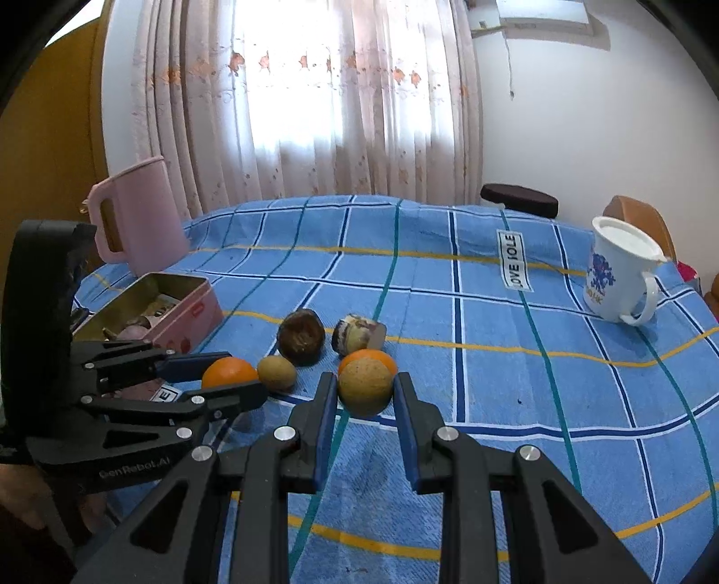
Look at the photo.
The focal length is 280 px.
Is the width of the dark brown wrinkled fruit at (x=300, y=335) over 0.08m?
no
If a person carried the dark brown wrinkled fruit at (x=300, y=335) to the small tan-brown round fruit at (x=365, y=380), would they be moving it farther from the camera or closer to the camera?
closer
